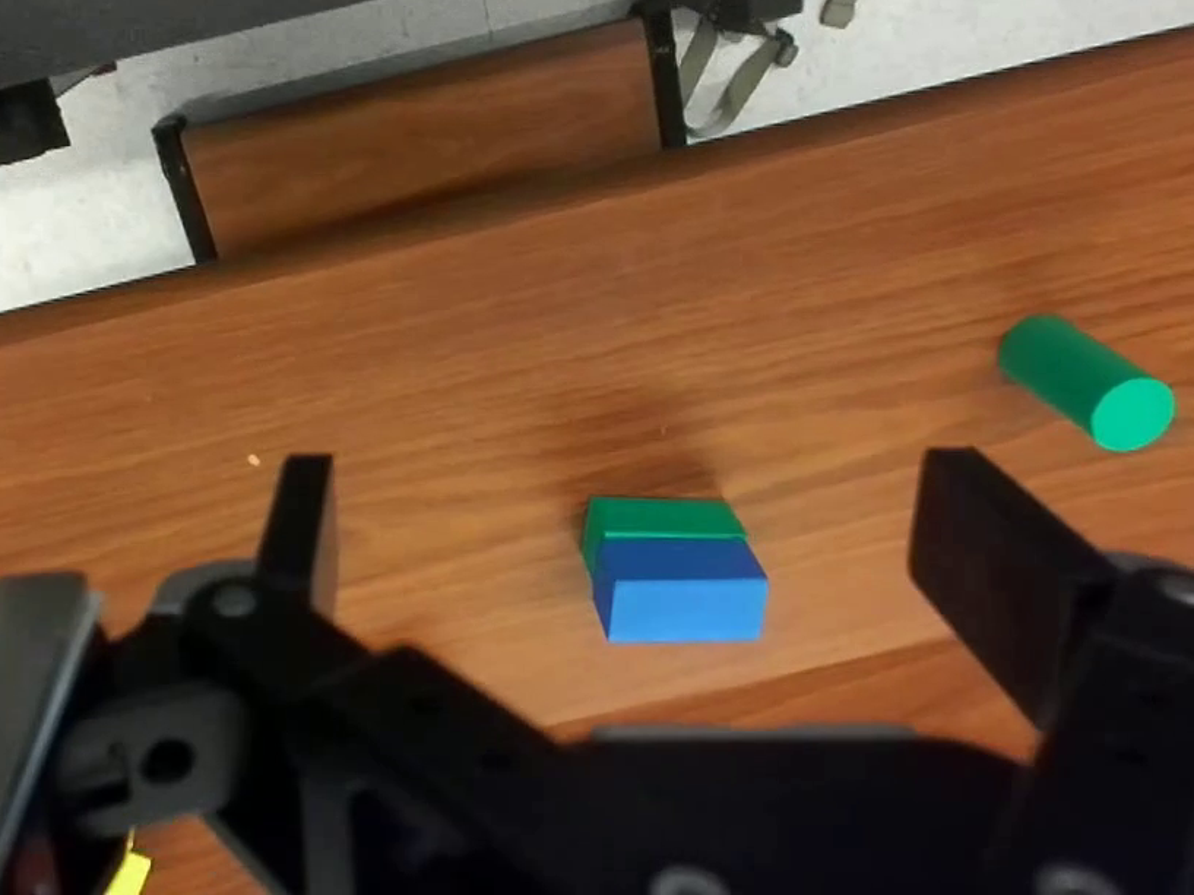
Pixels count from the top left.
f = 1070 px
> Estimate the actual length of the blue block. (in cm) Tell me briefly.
It's 6.7 centimeters long.
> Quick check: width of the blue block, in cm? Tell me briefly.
Around 4.0 centimeters across.
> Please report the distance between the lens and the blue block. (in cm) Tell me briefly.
About 42.3 centimeters from the camera.
